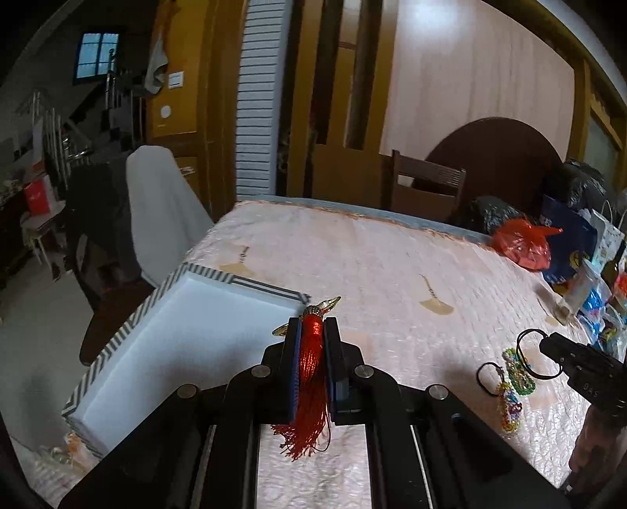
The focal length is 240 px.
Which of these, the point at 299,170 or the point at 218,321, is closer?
the point at 218,321

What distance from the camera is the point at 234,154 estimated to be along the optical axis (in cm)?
108.8

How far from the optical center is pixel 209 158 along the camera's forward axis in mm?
1017

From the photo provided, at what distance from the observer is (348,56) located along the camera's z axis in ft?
2.524

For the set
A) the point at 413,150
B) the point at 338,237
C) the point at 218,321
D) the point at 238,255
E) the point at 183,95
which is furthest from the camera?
the point at 413,150

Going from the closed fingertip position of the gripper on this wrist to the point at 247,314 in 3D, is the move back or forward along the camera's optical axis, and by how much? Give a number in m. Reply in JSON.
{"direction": "forward", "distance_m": 0.215}

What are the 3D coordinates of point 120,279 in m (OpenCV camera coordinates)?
(-0.832, 0.070, 0.790)

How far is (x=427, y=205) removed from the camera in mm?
1003

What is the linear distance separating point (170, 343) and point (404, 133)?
1.299 m

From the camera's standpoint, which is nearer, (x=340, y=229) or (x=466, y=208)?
(x=340, y=229)

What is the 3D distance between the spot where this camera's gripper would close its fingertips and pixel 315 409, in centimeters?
4.8

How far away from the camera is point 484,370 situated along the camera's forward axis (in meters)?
0.284

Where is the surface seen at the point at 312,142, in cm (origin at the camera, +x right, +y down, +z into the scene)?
(-0.7, -58.8, 107.0)

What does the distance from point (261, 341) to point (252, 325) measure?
0.105 ft

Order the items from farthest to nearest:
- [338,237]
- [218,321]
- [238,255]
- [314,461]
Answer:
[338,237]
[238,255]
[218,321]
[314,461]

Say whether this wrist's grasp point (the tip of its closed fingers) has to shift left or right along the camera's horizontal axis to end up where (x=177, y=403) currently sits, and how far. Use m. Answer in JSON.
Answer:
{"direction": "left", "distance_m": 0.043}

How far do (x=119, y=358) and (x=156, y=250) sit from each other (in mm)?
614

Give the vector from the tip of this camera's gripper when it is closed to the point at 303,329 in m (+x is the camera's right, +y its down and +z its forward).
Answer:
(-0.005, -0.002, -0.017)

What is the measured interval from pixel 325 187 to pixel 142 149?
826 millimetres

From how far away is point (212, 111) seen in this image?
2.954 feet

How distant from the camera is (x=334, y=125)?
0.977 m

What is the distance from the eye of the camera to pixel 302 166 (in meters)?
1.113

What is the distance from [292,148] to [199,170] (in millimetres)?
472

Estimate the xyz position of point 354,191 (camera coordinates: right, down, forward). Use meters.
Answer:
(0.192, -0.338, 1.094)

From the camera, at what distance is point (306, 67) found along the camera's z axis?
0.819 meters

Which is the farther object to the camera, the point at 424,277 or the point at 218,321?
the point at 424,277

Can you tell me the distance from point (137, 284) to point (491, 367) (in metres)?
1.142
